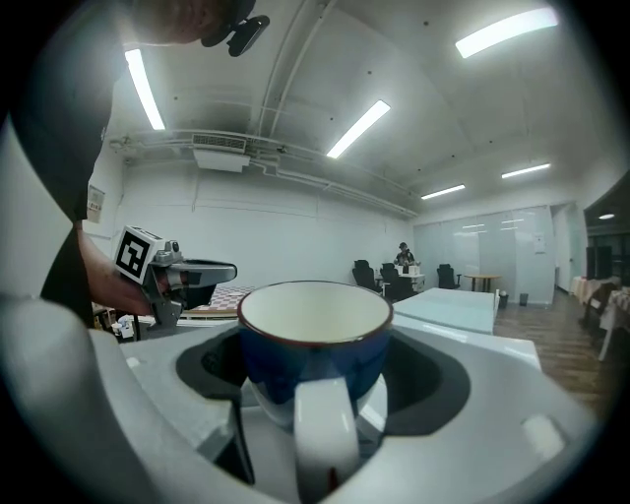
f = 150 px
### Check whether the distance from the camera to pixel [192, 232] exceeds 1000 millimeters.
Yes.

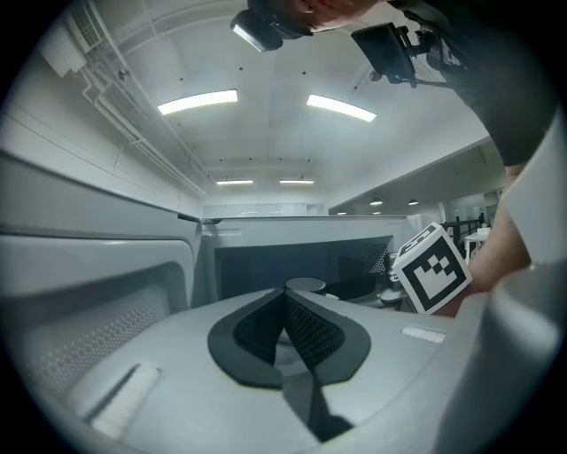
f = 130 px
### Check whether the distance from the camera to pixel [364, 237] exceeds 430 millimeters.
No.

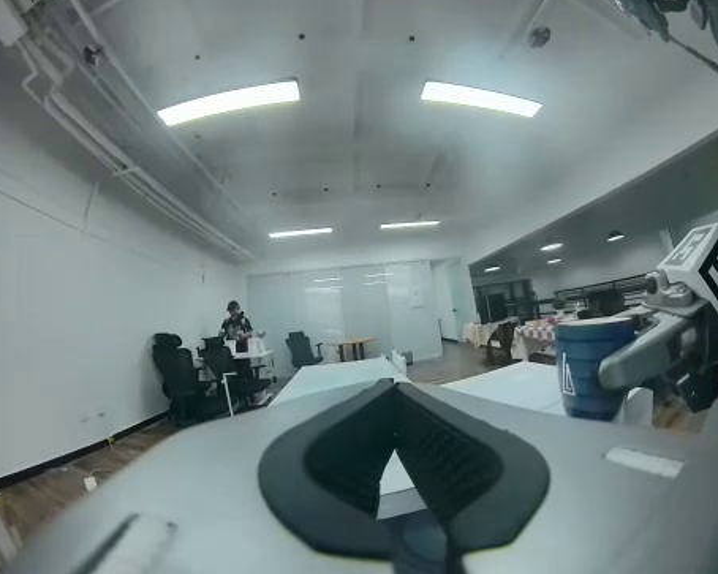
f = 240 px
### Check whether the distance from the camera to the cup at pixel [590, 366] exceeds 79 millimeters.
Yes.

